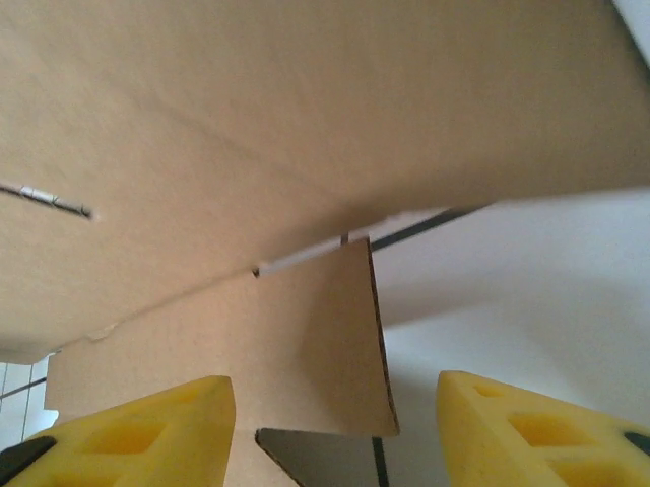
[request] Find the depth of point (201, 449). In inches, please. Round it.
[reply] 3 inches
[request] Seen from the camera, which is farther off, point (528, 278) or point (211, 381)?
[reply] Point (528, 278)
[request] Looking at this photo, is point (434, 450) farther from the camera than point (384, 238)? True or false?
[reply] False
[request] In this picture, how far from the camera is point (27, 392)? In inches, please. Round it.
[reply] 15 inches
[request] Camera-to-point (530, 438) range? In inches, please. Round it.
[reply] 3 inches
[request] Could you work out the distance between point (528, 278) and point (434, 450)? In inches, please. Round it.
[reply] 2 inches
